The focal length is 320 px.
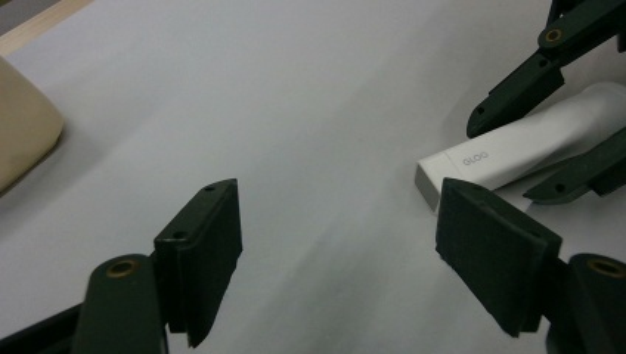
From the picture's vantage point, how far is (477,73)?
0.184 metres

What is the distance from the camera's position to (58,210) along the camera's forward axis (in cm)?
17.1

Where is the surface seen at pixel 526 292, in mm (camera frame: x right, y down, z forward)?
(43, 24, 65)

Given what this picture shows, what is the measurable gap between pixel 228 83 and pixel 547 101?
0.603ft

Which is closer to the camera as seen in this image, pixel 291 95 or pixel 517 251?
pixel 517 251

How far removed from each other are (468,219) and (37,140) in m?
0.222

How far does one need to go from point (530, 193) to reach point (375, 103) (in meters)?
0.090

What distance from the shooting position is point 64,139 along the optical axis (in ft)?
0.657

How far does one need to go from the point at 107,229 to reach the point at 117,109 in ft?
0.289

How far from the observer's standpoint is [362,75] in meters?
0.195

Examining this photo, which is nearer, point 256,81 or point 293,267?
point 293,267

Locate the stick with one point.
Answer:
(510,151)

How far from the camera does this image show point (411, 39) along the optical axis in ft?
0.683

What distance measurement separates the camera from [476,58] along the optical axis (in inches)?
7.51

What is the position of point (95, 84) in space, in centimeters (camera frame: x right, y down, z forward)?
(-15.5, -6.6, 22.6)

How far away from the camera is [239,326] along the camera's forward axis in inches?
5.07

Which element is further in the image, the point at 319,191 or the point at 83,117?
the point at 83,117

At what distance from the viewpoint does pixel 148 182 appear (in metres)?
0.173
